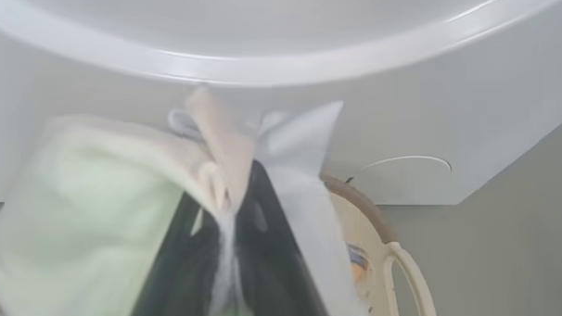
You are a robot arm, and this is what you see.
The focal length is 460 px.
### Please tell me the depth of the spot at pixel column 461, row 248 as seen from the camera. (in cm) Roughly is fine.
That's 52 cm.

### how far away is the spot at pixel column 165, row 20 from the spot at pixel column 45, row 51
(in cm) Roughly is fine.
Roughly 7 cm in a straight line.

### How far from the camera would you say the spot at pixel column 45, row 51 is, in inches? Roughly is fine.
It's 10 in away.

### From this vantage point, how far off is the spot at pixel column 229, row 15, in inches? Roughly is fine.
The camera is 10 in from the spot at pixel column 229, row 15.

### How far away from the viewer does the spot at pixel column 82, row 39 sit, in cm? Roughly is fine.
Its depth is about 25 cm.

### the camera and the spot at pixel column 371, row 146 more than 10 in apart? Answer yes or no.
Yes.

